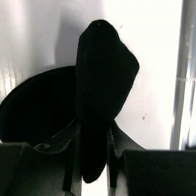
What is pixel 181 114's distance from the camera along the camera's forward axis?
0.210 metres

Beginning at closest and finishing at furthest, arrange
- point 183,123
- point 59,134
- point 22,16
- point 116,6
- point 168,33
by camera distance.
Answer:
1. point 59,134
2. point 22,16
3. point 116,6
4. point 168,33
5. point 183,123

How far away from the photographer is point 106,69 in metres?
0.105

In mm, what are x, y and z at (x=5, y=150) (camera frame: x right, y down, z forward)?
(-19, 11, 34)

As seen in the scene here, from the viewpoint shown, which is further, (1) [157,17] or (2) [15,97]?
(1) [157,17]

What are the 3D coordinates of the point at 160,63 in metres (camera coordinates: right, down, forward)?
(0.073, -0.040, 0.182)

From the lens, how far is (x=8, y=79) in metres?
0.135

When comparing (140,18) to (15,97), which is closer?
(15,97)

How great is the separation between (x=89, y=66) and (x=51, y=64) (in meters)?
0.054

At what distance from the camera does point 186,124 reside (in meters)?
0.216

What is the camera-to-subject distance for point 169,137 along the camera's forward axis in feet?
0.695

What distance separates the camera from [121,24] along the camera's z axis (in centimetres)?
15.7

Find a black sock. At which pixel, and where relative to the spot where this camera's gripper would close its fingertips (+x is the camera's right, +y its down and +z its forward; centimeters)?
[104,73], offset (0.5, -3.5, -4.4)

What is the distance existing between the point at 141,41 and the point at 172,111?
0.329 feet

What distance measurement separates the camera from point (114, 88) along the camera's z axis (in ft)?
0.358

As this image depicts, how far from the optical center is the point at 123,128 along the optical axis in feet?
0.604

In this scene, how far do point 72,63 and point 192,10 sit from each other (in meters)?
0.153

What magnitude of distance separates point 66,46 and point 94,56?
2.08 inches
